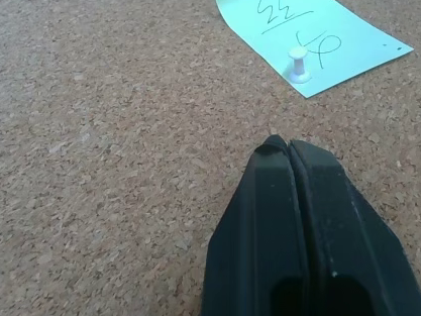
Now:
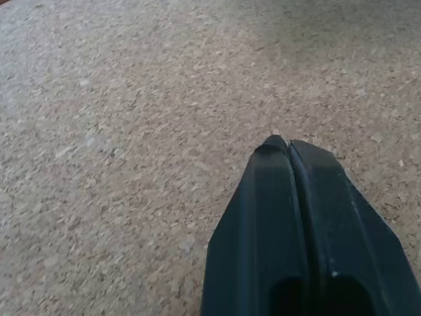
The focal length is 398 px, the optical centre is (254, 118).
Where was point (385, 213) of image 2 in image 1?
[383, 213]
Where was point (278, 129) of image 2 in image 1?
[275, 128]
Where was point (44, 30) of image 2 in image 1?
[38, 24]
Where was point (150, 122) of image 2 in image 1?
[147, 119]
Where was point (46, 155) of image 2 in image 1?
[40, 151]
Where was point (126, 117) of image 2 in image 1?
[122, 113]
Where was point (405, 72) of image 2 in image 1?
[402, 73]
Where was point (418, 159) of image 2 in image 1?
[415, 159]
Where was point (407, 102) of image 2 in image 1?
[404, 103]
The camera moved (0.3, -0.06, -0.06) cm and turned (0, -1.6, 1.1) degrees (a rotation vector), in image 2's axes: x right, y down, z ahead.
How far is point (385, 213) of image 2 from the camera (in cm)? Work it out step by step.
Match in image 1: (383, 213)
Lens distortion: small
With the camera's turn undone = (383, 213) rotated by (0, 1.6, -1.1) degrees = (397, 211)
Shift in x = 397 - 385 = 12 px
Pixels from centre = 397 - 254 = 143 px
Depth = (focal length × move right - pixels from centre × move ahead) / shift = (398 × 0.3 - 143 × (-0.06)) / 12 = (119.4 - (-8.58)) / 12 = 127.98 / 12 = 10.7 cm
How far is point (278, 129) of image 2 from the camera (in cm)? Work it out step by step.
Match in image 1: (275, 128)
Lens distortion: small
With the camera's turn undone = (275, 128) rotated by (0, 1.6, -1.1) degrees = (286, 128)
Shift in x = 286 - 278 = 8 px, too small to triangulate
Depth by eye ≈ 12.6 cm
